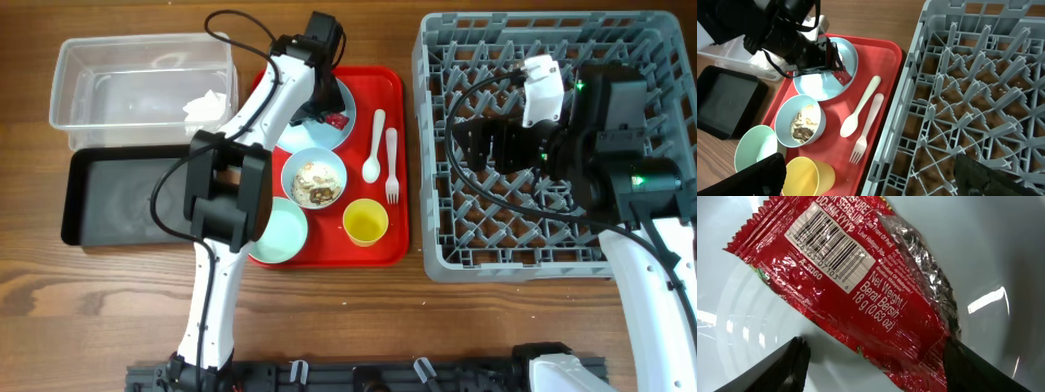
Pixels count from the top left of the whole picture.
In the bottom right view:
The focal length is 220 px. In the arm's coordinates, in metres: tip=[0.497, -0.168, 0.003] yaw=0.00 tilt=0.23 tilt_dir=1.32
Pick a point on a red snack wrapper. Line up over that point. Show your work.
Red snack wrapper: pixel (855, 264)
Spot straight below the gripper: (874, 348)
Gap right in the picture ≈ -0.007 m
Gap up in the picture ≈ 0.038 m
Picture right, in the arm's axes = (cos(yaw), sin(yaw)) = (cos(0.00), sin(0.00)) = (1.000, 0.000)
Picture up, in the arm's axes = (-sin(yaw), cos(yaw)) = (0.000, 1.000)
Move = gap right × picture right + gap up × picture up = -0.007 × (1.000, 0.000) + 0.038 × (0.000, 1.000) = (-0.007, 0.038) m
Goal = tip + move = (0.497, -0.168) + (-0.007, 0.038) = (0.490, -0.130) m
Distance to move = √((-0.007)² + 0.038²) = 0.039 m
Lined up to begin with (within 0.02 m)? 0.039 ≥ 0.02, so no
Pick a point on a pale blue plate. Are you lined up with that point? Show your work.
Pale blue plate: pixel (984, 228)
Spot straight below the gripper: (874, 348)
Gap right in the picture ≈ 0.044 m
Gap up in the picture ≈ 0.051 m
Picture right, in the arm's axes = (cos(yaw), sin(yaw)) = (cos(0.00), sin(0.00)) = (1.000, 0.000)
Picture up, in the arm's axes = (-sin(yaw), cos(yaw)) = (0.000, 1.000)
Move = gap right × picture right + gap up × picture up = 0.044 × (1.000, 0.000) + 0.051 × (0.000, 1.000) = (0.044, 0.051) m
Goal = tip + move = (0.497, -0.168) + (0.044, 0.051) = (0.541, -0.117) m
Distance to move = √(0.044² + 0.051²) = 0.067 m
Lined up (within 0.02 m)? 0.067 ≥ 0.02, so no
